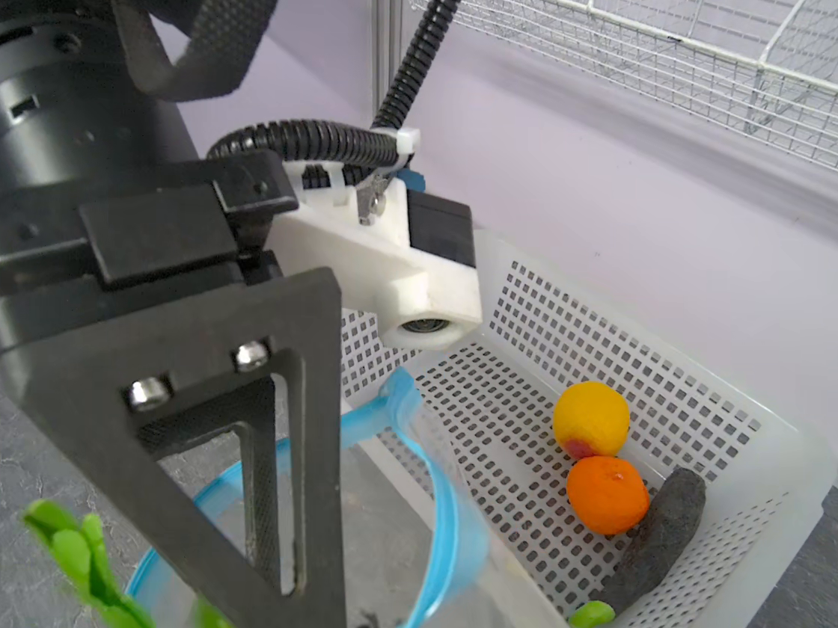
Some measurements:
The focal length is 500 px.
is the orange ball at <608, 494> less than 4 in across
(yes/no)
yes

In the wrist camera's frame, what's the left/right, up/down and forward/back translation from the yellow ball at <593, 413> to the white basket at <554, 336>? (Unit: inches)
left: 0.3 / up: 2.6 / forward: 3.0

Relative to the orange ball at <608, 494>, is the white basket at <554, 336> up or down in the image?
up

